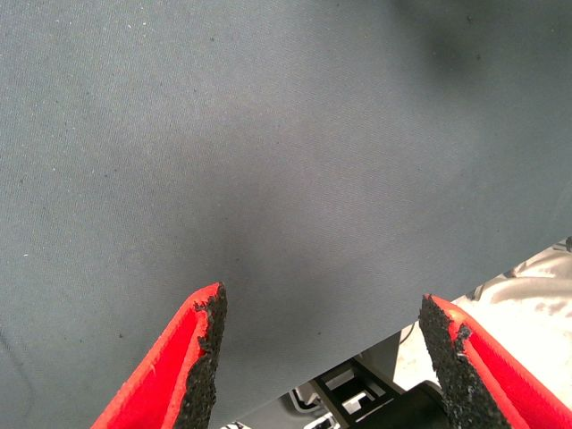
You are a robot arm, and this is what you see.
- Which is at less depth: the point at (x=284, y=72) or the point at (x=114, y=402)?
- the point at (x=114, y=402)
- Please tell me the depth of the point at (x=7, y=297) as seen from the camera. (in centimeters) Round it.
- 16 cm
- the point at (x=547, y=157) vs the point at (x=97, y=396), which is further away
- the point at (x=547, y=157)
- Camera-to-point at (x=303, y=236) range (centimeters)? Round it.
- 20 cm
